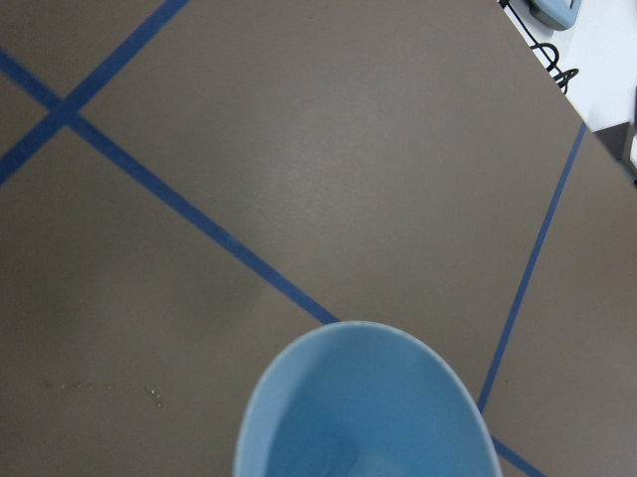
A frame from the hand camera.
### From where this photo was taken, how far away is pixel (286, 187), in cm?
Around 33.4 cm.

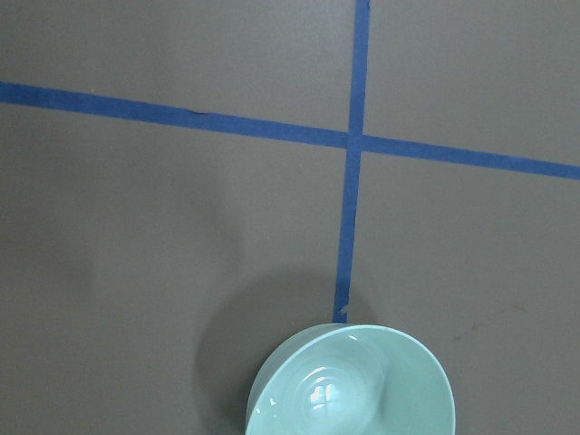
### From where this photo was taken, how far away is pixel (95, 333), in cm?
Around 22.0 cm.

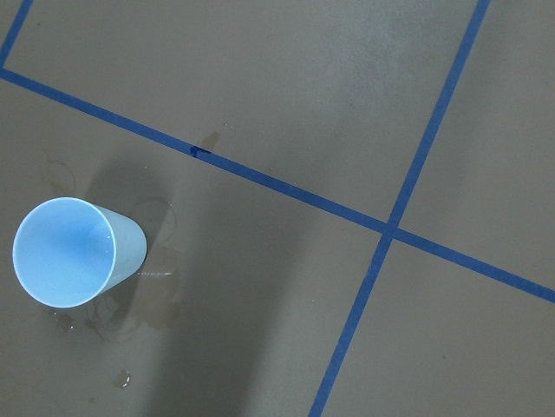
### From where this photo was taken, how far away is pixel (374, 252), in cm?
Around 35.0 cm.

